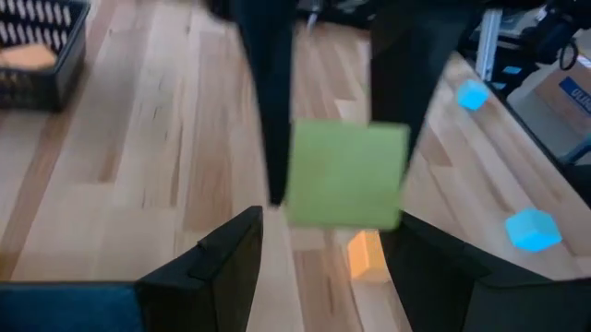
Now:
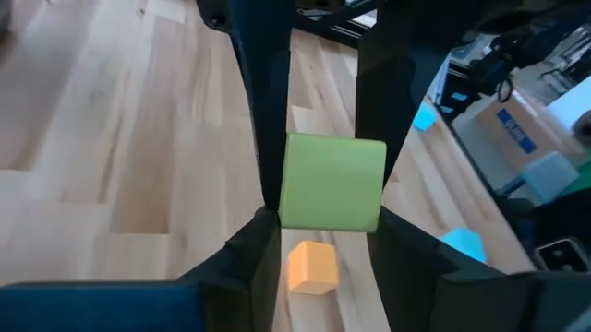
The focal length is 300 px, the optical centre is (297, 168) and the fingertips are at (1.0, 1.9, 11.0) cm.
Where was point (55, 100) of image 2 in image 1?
[126, 117]
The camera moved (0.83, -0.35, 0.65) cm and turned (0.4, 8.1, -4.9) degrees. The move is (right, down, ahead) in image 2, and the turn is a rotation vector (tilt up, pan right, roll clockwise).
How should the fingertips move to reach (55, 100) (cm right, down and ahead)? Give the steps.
Same point in image 1: (126, 117)
Lens distortion: small, but the shift is too small to rely on once the turn is undone
Depth by eye ≈ 25.1 cm
Right of the camera ≈ -20.5 cm
Down from the camera ≈ -5.8 cm
From the fingertips = (right, down, depth) − fingertips = (-20.5, -5.8, 25.1) − (1.0, 1.9, 11.0) = (-21.5, -7.7, 14.1) cm
Would the fingertips close on that exact spot? no
